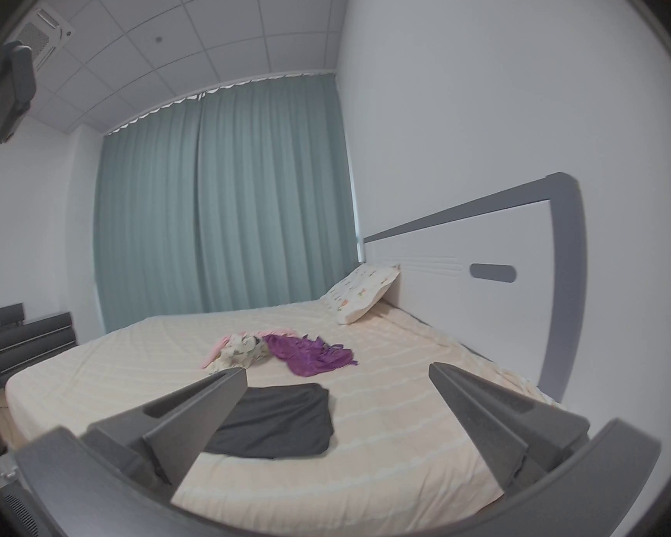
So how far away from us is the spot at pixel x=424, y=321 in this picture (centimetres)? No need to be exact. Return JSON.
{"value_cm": 79}
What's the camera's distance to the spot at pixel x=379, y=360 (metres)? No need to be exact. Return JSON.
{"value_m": 0.62}
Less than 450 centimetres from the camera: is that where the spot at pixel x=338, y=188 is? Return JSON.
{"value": true}
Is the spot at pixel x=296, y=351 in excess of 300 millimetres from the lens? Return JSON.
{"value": true}
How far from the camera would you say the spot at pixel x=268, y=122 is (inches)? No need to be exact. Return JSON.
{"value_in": 70}
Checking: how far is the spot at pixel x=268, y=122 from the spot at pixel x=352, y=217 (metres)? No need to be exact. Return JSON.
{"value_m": 1.37}
